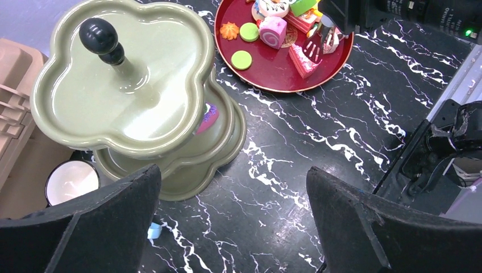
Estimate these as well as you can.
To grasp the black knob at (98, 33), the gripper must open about 0.027 m.
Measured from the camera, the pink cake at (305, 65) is 0.500 m away.
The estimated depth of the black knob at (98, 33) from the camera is 0.199 m.
